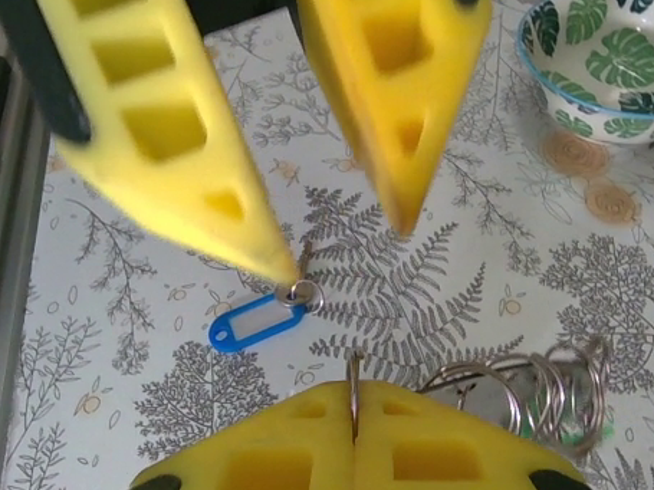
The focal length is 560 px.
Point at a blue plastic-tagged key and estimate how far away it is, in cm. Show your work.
Pixel: (263, 318)
Opposite edges: (210, 341), (294, 304)
Span in the image = √((294 − 210)² + (341 − 304)²) = 92 px
Real span ≈ 4.4 cm
Distance = focal length × real span ÷ span in the image = 560 × 4.4 ÷ 92 = 26.8 cm
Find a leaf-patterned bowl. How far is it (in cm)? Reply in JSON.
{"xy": [631, 61], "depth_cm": 36.2}
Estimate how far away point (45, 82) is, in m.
0.080
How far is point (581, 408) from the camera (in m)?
0.240
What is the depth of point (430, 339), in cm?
26.6
